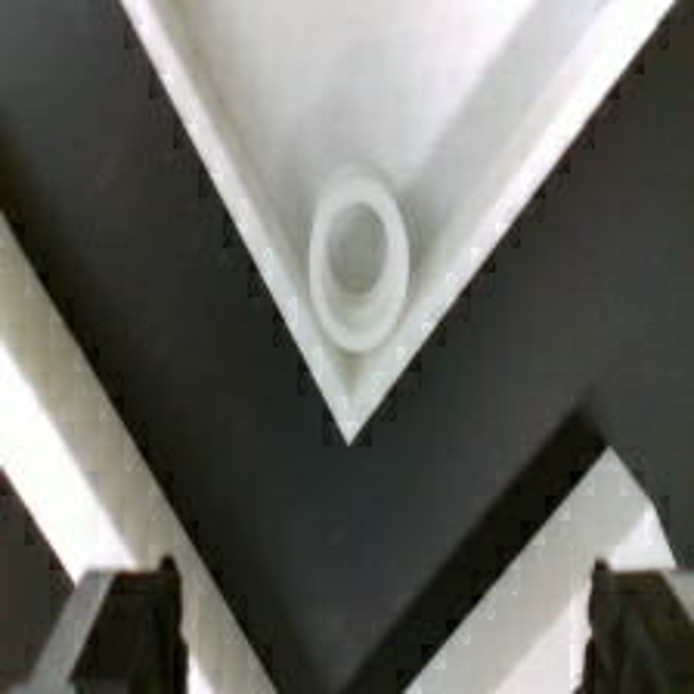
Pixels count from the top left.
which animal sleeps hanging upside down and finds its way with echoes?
that would be a bat.
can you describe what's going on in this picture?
a dark grey surface fills much of the view, with a white, shallow tray-like shape pointing down from the top and a pale ring-shaped piece sitting in its corner. more white straight-edged pieces run along the lower left and lower right. dark gripper fingers poke in at the two bottom corners.
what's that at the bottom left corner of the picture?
it looks like one of the gripper's dark fingers.
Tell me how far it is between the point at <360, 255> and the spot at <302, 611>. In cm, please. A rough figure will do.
9 centimetres
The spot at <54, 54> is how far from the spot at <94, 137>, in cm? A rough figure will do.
2 centimetres
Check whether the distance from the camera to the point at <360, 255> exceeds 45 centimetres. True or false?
false
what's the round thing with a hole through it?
it's a whitish ring or short tube-like piece.
